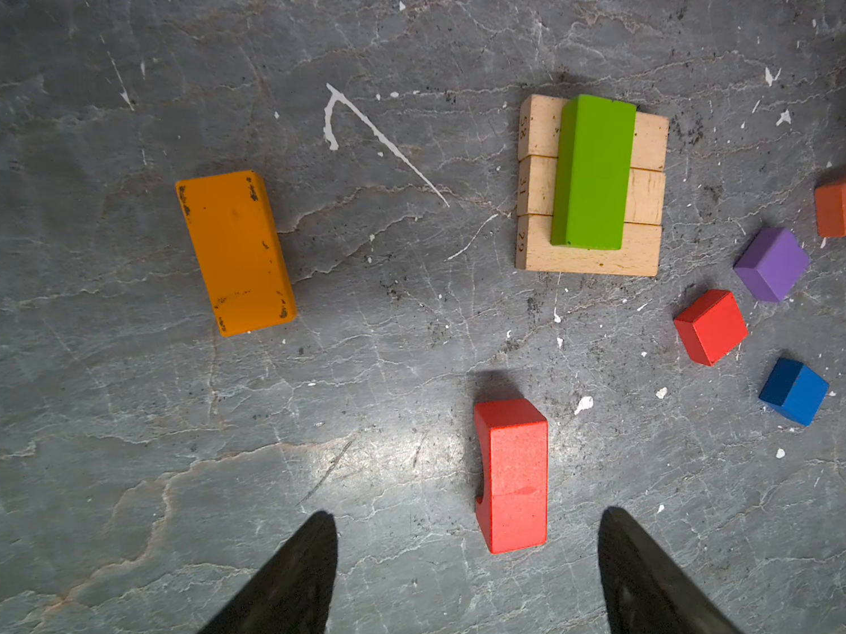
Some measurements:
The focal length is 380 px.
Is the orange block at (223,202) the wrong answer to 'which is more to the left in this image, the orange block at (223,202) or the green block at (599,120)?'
No
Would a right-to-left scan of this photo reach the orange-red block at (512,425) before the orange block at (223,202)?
Yes
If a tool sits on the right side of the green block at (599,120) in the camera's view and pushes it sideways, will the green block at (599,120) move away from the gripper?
No
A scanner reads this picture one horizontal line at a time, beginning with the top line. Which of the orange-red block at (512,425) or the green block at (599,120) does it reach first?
The green block
